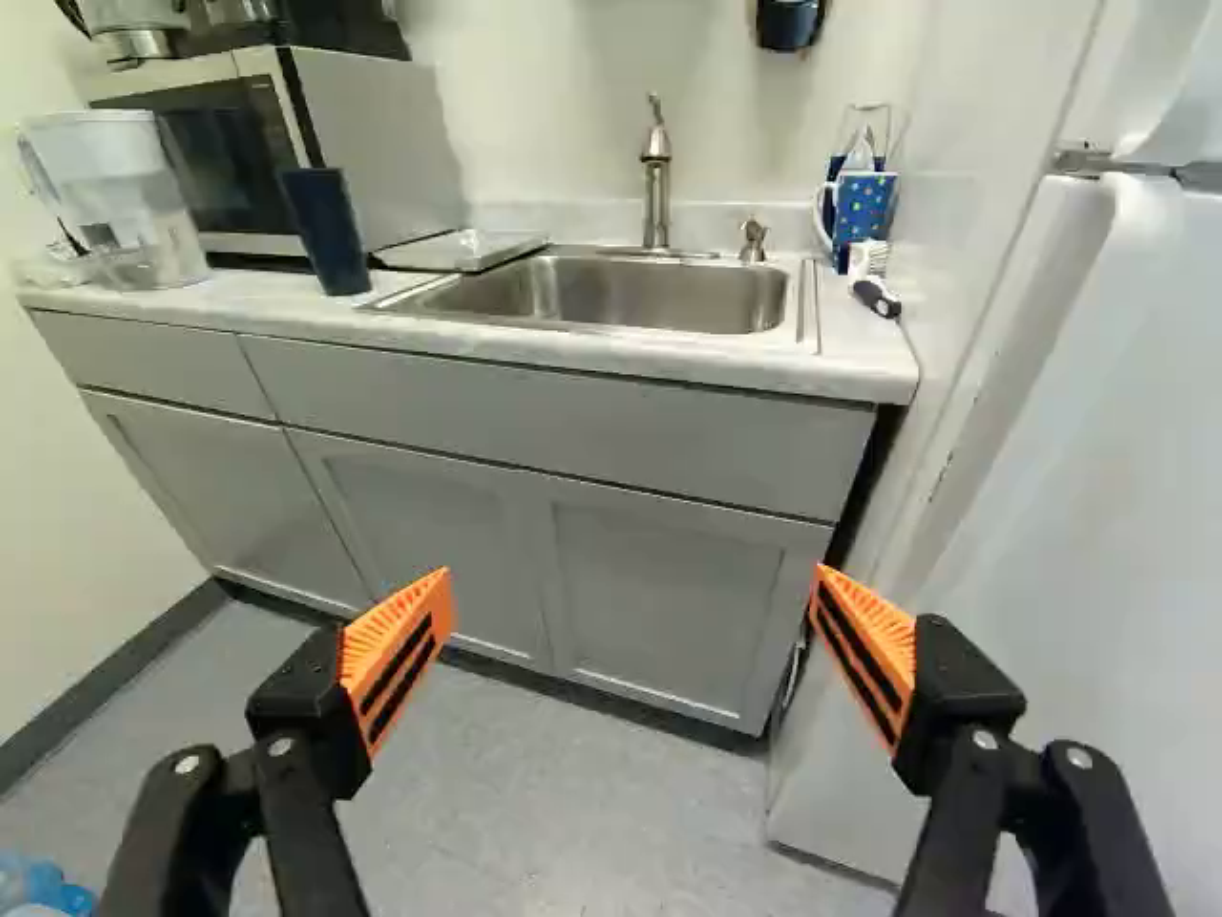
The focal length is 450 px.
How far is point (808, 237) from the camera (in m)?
0.916
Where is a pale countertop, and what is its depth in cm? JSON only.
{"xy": [249, 295], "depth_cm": 71.5}
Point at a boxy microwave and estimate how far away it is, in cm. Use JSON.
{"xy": [373, 142], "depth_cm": 79.9}
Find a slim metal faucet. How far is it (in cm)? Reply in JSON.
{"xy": [655, 172], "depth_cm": 88.2}
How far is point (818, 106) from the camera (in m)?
0.819
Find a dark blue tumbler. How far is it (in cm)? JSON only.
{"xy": [329, 230], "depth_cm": 64.8}
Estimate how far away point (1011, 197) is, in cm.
31.8
